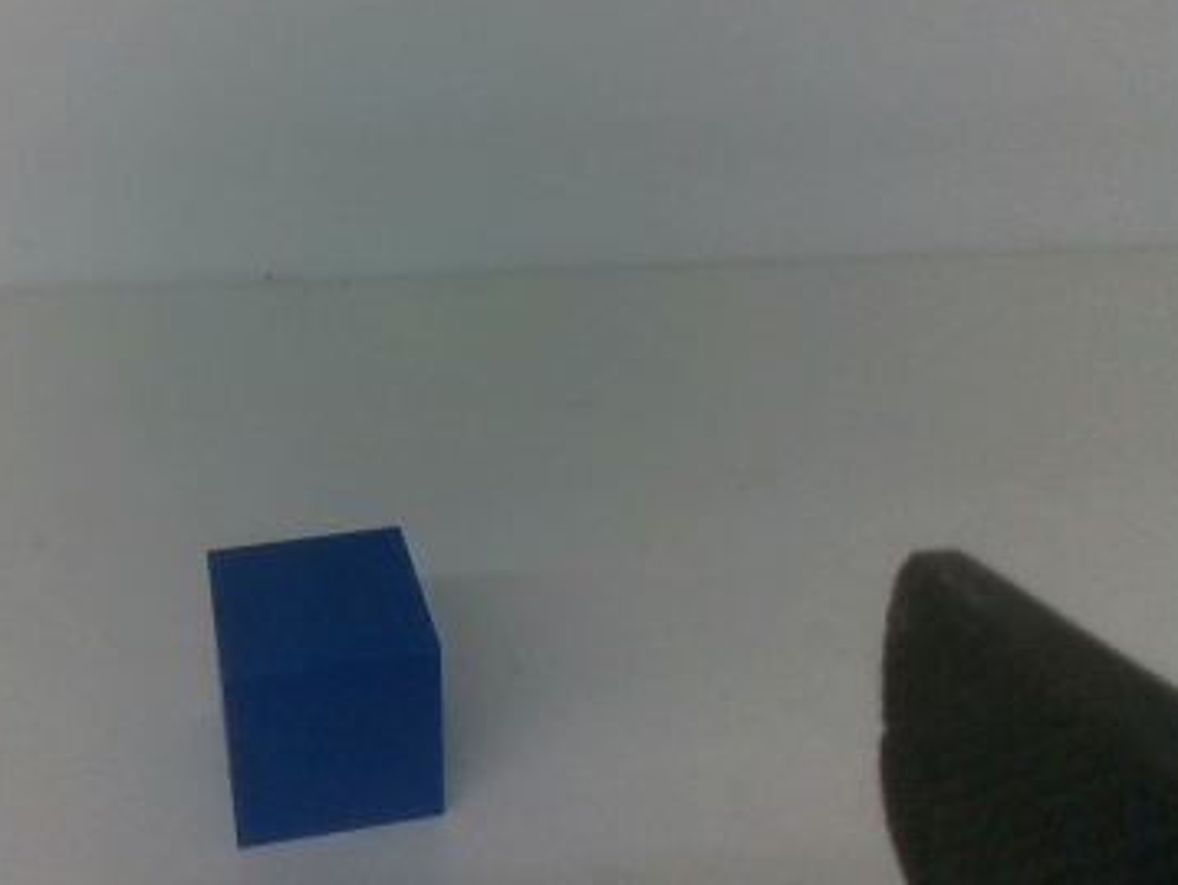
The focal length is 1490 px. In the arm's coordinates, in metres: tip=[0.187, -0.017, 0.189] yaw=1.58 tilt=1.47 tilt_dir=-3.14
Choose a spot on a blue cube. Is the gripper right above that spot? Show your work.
Blue cube: pixel (324, 685)
Spot straight below the gripper: below the picture
Error right in the picture ≈ -0.015 m
Error up in the picture ≈ 0.161 m
Picture right, in the arm's axes = (cos(yaw), sin(yaw)) = (cos(1.58), sin(1.58)) = (-0.009, 1.000)
Picture up, in the arm's axes = (-sin(yaw), cos(yaw)) = (-1.000, -0.009)
Move = error right * picture right + error up * picture up = -0.015 * (-0.009, 1.000) + 0.161 * (-1.000, -0.009) = (-0.161, -0.016) m
New position = tip + move = (0.187, -0.017) + (-0.161, -0.016) = (0.026, -0.033) m
Length of the move = sqrt((-0.161)^2 + (-0.016)^2) = 0.162 m
Lined up (within 0.02 m)? 0.162 >= 0.02, so no
